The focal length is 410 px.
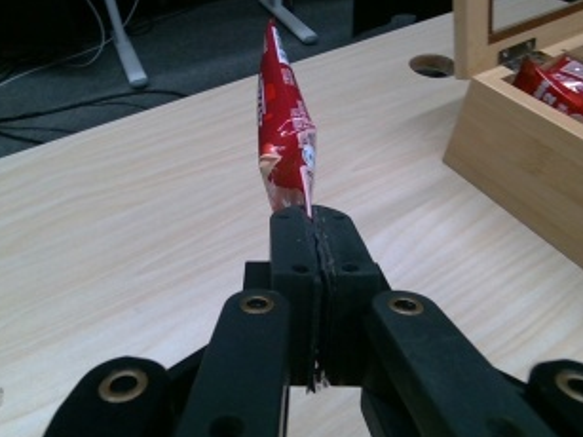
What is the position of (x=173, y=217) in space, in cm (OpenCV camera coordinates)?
(-8.6, -0.1, 29.8)

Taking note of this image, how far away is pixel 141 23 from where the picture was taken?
6.780 feet

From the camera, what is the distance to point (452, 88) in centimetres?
40.9

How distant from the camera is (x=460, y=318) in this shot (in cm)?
24.5

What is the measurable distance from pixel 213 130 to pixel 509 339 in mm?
275

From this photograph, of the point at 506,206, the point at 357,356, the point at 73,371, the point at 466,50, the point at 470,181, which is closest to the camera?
the point at 357,356

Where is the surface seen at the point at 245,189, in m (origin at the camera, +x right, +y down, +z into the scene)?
(-0.035, -0.023, 0.317)

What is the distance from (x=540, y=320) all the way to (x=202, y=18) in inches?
87.59

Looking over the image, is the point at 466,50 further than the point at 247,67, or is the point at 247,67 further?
the point at 247,67

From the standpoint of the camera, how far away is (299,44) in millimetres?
1880

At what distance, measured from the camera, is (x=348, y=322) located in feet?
0.27

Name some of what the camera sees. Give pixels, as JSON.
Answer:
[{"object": "sachet", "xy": [283, 126]}]

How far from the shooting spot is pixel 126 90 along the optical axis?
1655mm

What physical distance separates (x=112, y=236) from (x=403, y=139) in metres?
0.25

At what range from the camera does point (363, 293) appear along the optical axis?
0.08 m

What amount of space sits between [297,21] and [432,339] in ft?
6.89

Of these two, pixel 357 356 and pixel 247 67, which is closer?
pixel 357 356

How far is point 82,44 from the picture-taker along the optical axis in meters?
1.92
